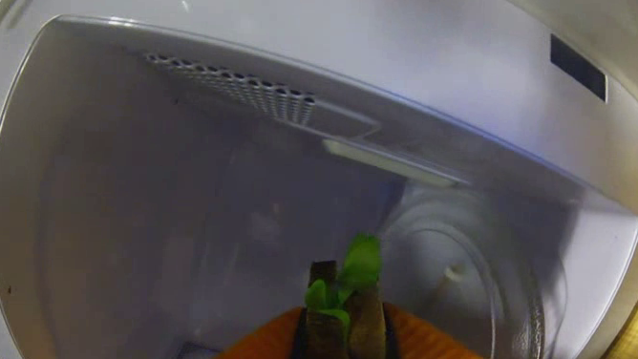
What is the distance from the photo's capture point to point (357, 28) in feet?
0.175

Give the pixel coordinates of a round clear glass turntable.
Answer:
(474,288)

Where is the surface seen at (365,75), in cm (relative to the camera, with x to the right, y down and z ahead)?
(0.9, -2.3, 5.8)

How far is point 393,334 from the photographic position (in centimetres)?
10.2

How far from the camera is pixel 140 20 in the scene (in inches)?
2.01

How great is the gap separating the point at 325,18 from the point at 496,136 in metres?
0.047

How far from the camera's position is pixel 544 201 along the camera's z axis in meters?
0.102

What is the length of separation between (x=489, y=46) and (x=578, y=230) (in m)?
0.085

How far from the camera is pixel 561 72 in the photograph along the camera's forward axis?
5.5 centimetres

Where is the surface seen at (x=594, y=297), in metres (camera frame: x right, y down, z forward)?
(0.093, 0.046, 0.067)

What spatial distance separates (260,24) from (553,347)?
0.478ft

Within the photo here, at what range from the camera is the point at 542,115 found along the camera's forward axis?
59mm

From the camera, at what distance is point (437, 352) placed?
0.282 feet

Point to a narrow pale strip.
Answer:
[388, 162]

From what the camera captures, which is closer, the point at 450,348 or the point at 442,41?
the point at 442,41

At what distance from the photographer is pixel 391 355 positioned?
0.298 ft

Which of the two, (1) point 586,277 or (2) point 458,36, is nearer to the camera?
(2) point 458,36

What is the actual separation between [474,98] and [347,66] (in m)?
0.028
